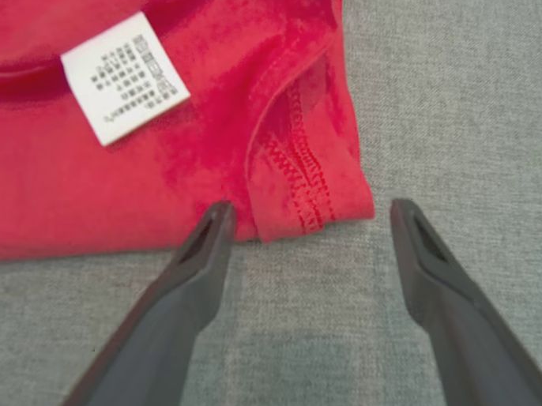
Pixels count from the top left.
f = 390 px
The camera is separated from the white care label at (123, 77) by 10.2 centimeters.
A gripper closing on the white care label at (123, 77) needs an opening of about 2.6 centimeters.
